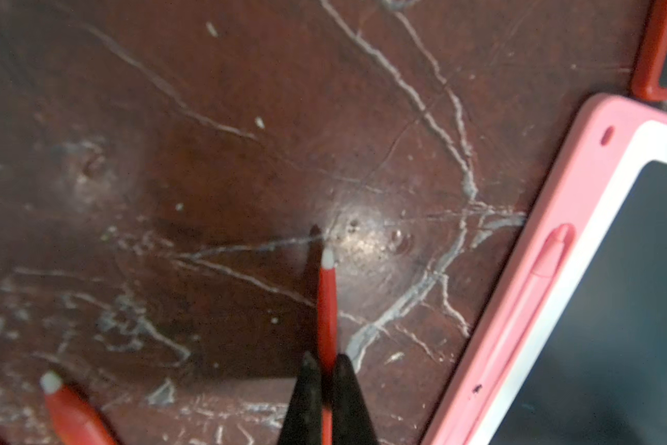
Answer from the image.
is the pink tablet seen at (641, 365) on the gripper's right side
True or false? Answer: true
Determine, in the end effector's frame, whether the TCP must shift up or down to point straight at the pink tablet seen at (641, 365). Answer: Down.
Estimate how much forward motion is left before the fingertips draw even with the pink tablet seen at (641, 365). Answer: Approximately 0.025 m.
